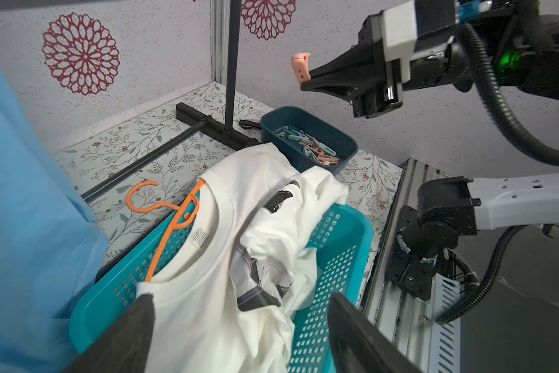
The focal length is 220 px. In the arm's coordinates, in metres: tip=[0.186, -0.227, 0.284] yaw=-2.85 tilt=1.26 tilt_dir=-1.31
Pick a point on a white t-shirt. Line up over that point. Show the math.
White t-shirt: at (220, 256)
Where the gripper would land: (230, 372)
Gap right in the image ≈ -0.019 m
Gap up in the image ≈ 0.104 m
Image right, in the arm's axes = (cos(yaw), sin(yaw)) = (cos(-2.85), sin(-2.85)) = (-0.958, -0.287)
Image up, in the arm's axes = (-sin(yaw), cos(yaw)) = (0.287, -0.958)
Move = gap right × image right + gap up × image up = -0.019 × (-0.958, -0.287) + 0.104 × (0.287, -0.958) = (0.048, -0.094) m
New position = tip + move = (0.186, -0.227) + (0.048, -0.094) = (0.234, -0.321) m
Distance to move = √(0.048² + (-0.094)²) = 0.106 m
Lined up to begin with (within 0.02 m)? 0.106 ≥ 0.02, so no
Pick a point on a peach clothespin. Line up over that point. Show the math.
Peach clothespin: at (301, 66)
Where the gripper would land: (230, 372)
Gap right in the image ≈ 0.059 m
Gap up in the image ≈ 0.217 m
Image right, in the arm's axes = (cos(yaw), sin(yaw)) = (cos(-2.85), sin(-2.85)) = (-0.958, -0.287)
Image up, in the arm's axes = (-sin(yaw), cos(yaw)) = (0.287, -0.958)
Move = gap right × image right + gap up × image up = 0.059 × (-0.958, -0.287) + 0.217 × (0.287, -0.958) = (0.006, -0.225) m
New position = tip + move = (0.186, -0.227) + (0.006, -0.225) = (0.192, -0.452) m
Distance to move = √(0.006² + (-0.225)²) = 0.225 m
Lined up to begin with (within 0.02 m)? 0.225 ≥ 0.02, so no
